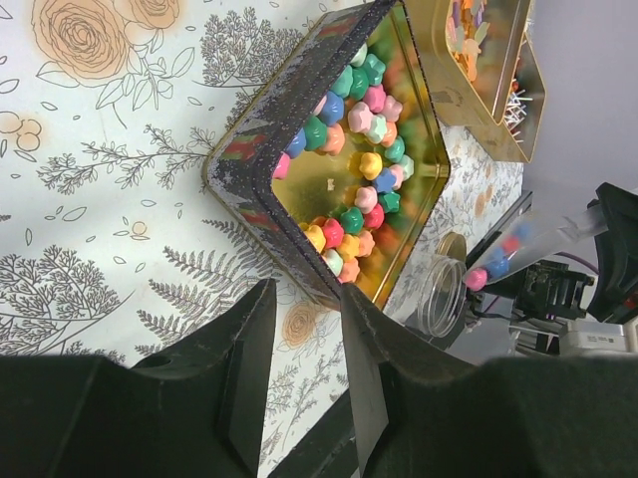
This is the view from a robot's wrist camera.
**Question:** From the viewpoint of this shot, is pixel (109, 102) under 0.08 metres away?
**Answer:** no

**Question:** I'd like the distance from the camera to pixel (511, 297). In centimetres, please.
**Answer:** about 59.3 centimetres

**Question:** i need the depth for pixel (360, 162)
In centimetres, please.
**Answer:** about 33.5 centimetres

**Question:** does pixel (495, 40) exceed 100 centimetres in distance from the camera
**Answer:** no

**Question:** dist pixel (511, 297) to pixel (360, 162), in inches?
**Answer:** about 15.7 inches

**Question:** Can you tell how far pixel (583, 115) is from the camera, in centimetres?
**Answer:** about 68.7 centimetres

